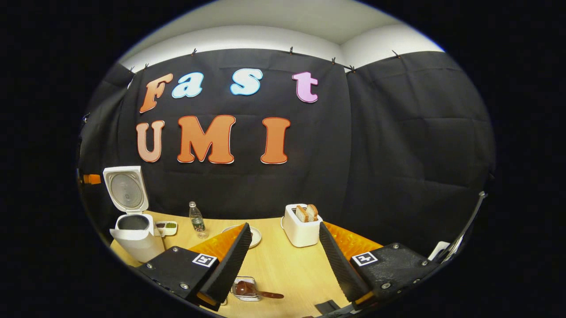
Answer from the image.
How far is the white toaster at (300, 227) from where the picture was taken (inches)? 19.1 inches.
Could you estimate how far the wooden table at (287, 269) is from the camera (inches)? 14.7 inches.
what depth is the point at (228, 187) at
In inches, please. 30.9 inches.
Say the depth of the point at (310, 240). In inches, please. 19.8 inches.
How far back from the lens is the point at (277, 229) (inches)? 26.3 inches.
